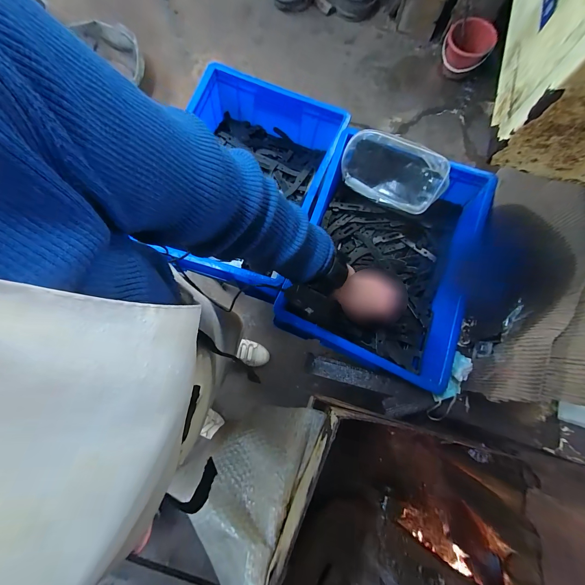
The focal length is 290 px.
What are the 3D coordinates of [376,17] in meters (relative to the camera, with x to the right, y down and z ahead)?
(0.458, -1.492, 1.579)

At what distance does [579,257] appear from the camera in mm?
328

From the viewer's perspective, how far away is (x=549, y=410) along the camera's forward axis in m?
0.35

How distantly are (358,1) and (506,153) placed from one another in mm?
2024

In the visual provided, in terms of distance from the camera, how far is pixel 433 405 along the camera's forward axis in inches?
20.05

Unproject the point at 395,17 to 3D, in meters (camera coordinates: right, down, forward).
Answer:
(0.542, -1.445, 1.532)

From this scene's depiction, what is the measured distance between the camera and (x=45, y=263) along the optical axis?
0.428ft

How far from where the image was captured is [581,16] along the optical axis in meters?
0.17

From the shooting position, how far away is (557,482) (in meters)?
0.34

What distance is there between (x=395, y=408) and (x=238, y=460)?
28.9 cm

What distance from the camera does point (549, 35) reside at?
20.5 centimetres

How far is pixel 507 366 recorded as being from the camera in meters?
0.35

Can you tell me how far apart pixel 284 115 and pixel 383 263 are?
385 mm

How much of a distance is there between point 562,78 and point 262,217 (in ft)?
0.75

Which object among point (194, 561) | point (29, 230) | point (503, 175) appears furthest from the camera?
point (194, 561)

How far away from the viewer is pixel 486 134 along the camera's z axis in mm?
1576

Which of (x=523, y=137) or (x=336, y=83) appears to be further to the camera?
(x=336, y=83)

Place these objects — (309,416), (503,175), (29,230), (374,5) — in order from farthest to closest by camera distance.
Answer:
(374,5), (503,175), (309,416), (29,230)

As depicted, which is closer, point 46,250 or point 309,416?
point 46,250

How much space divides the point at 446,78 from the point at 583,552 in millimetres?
1963

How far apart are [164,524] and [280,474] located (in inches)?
37.72

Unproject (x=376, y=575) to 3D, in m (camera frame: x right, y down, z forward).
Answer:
(0.120, 0.406, 0.417)

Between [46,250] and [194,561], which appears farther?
[194,561]
